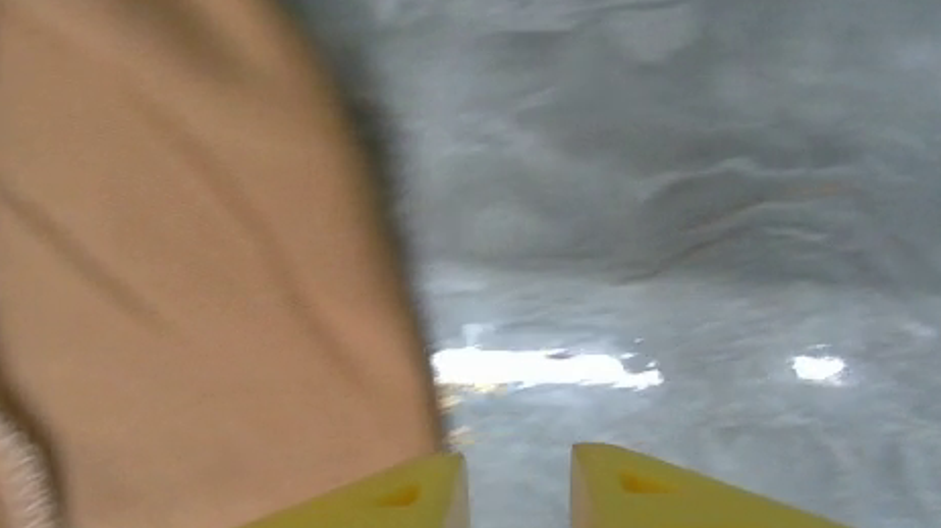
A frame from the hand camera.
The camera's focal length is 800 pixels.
### Give me the side offset to the cloth seen at [137, 335], measured from the fingertips. I need it in millimetres.
64 to the left

### Give the along-axis distance from the fingertip plane to the cloth seen at [137, 335]. I need it in millimetres. Leave out the unit.
41

